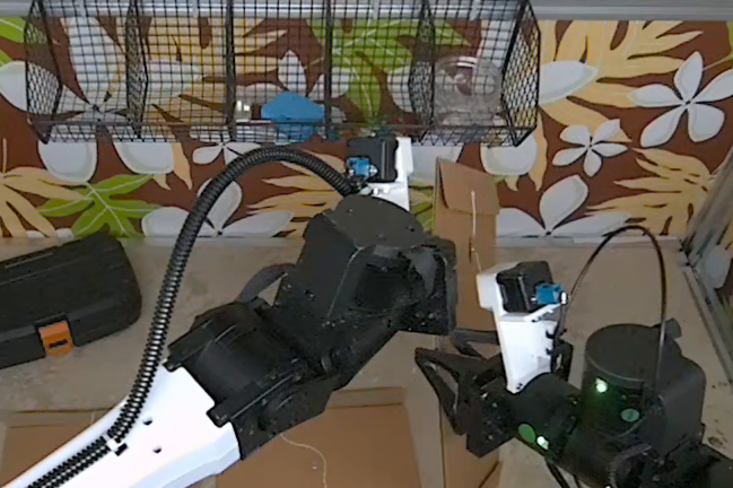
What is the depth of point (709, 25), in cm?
99.8
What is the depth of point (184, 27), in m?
0.961
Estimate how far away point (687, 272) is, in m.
1.222
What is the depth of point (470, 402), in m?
0.616
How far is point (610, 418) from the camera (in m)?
0.529
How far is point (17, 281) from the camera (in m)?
1.103
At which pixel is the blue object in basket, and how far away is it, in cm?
(295, 118), 95.3 cm
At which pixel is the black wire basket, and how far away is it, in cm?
(251, 54), 98.9 cm
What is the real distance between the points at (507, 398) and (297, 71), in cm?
55.7
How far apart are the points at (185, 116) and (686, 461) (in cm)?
77.5
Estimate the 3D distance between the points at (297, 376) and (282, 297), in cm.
6.3
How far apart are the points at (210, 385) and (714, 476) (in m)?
0.339
